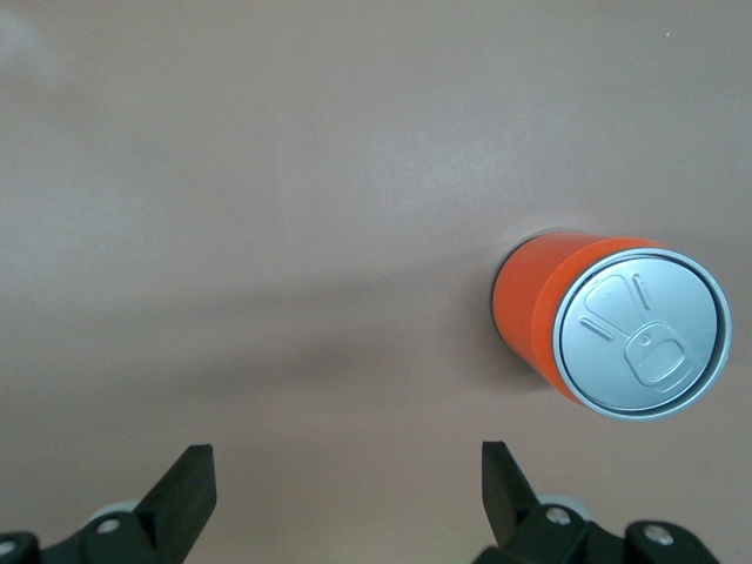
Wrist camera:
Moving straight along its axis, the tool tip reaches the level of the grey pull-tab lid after 253 millimeters.
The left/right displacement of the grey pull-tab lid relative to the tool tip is 258 millimeters right.
